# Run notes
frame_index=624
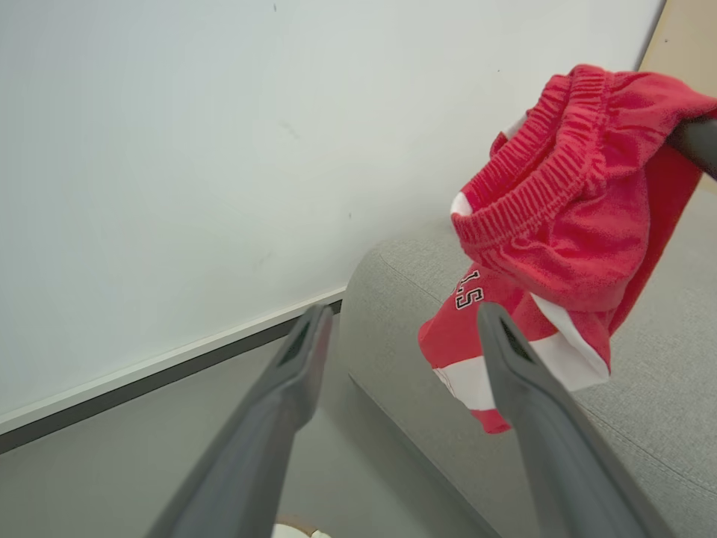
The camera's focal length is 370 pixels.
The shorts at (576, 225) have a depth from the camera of 157 mm.
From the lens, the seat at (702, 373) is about 334 mm away.
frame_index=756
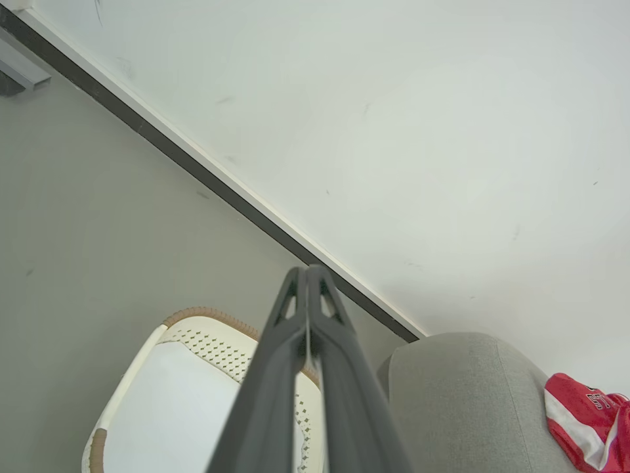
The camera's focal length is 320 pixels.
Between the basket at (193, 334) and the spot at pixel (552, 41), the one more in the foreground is the basket at (193, 334).
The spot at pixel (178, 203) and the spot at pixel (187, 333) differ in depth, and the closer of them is the spot at pixel (187, 333).
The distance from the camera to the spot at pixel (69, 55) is 585 mm.
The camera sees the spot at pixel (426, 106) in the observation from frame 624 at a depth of 776 mm.
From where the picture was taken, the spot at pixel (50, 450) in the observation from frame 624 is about 588 mm away.
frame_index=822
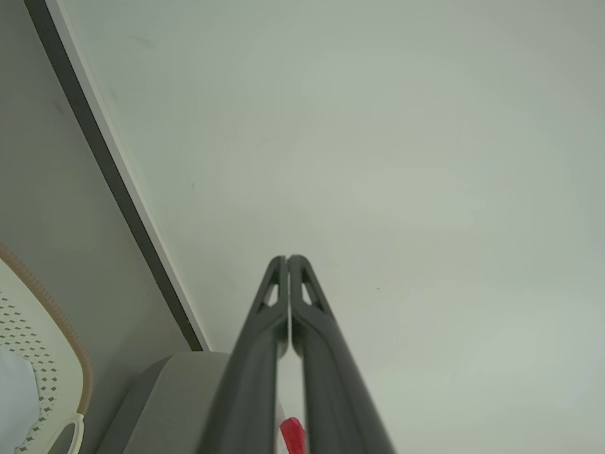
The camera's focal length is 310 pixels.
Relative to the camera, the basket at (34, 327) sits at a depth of 364 mm.
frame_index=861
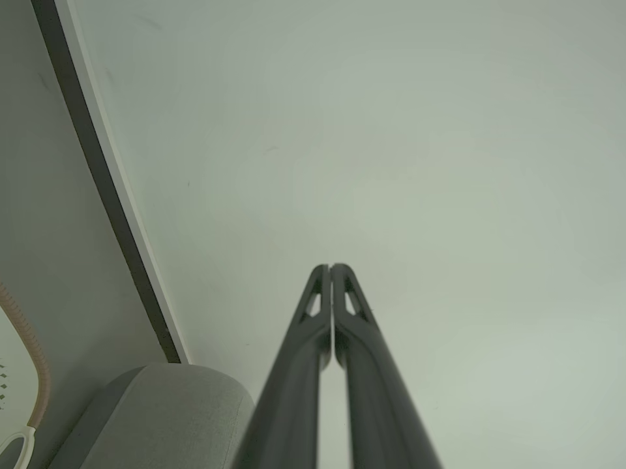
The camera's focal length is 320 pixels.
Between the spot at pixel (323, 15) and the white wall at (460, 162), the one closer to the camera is the spot at pixel (323, 15).
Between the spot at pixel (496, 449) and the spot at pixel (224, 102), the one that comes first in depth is the spot at pixel (224, 102).
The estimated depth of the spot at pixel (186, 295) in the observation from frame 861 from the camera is 827 mm.
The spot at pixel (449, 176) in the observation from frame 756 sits 663 mm from the camera.
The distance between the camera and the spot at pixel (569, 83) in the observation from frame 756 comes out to 537 mm.
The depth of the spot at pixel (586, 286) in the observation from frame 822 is 768 mm.
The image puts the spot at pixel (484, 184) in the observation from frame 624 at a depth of 178 mm.
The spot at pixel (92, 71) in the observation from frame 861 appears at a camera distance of 570 mm.
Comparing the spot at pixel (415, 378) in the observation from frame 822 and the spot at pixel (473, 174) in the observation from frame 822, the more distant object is the spot at pixel (415, 378) in the observation from frame 822.
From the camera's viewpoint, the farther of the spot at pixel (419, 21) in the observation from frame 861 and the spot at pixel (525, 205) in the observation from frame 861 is the spot at pixel (525, 205) in the observation from frame 861.
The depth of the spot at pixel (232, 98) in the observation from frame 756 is 622 mm.
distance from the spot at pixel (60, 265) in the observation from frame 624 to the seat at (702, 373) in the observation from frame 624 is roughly 793 mm
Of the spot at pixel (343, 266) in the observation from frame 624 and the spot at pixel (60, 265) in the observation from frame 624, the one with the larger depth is the spot at pixel (343, 266) in the observation from frame 624.
